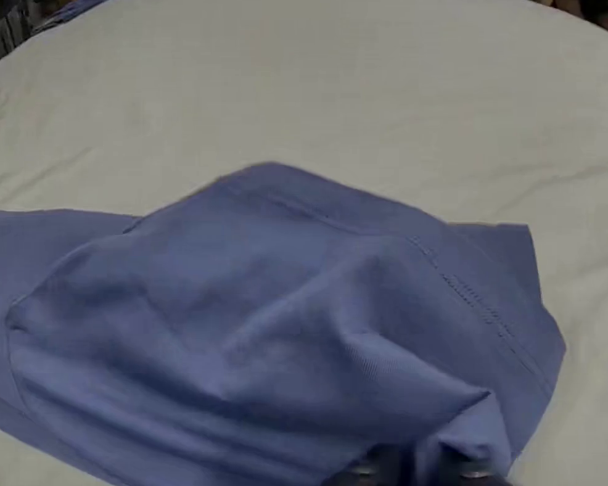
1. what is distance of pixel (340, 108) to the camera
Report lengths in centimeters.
25.1 cm
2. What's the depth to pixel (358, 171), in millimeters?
204 mm
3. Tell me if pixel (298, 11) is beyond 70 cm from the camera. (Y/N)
N
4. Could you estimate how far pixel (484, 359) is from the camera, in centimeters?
10.8 cm
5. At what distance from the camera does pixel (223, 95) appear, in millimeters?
282 mm
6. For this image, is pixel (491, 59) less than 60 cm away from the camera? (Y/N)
Y
